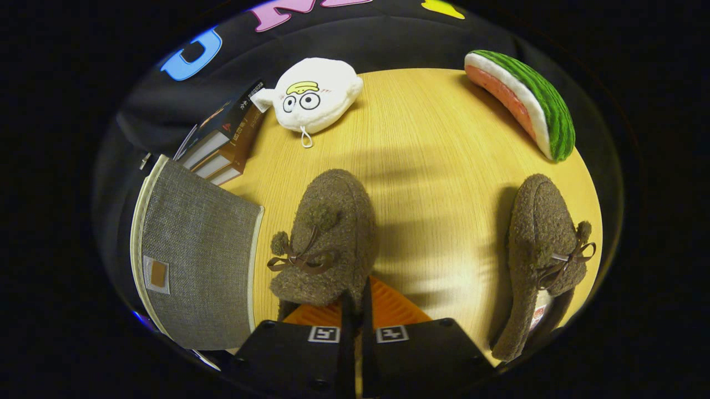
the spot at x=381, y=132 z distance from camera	25 centimeters.
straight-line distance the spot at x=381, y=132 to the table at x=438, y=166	11 centimeters.
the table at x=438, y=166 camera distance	20 centimeters.
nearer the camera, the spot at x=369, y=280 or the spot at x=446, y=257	The spot at x=369, y=280.
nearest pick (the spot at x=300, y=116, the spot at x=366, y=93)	The spot at x=300, y=116.
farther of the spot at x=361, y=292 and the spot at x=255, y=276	The spot at x=255, y=276.
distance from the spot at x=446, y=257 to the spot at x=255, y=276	25 centimeters.
